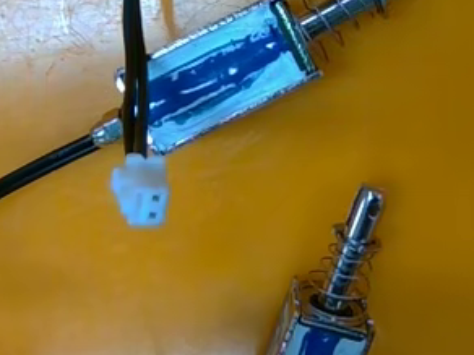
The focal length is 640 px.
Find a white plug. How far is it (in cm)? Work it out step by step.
Pixel: (142, 190)
Edges: (112, 190), (168, 190)
Apparent size = 168 − 112 = 56 px
Physical size ≈ 1.1 cm
Distance = focal length × physical size ÷ apparent size = 640 × 1.1 ÷ 56 = 12.6 cm
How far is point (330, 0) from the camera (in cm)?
10.8
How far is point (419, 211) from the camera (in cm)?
12.3
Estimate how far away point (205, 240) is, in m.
0.12
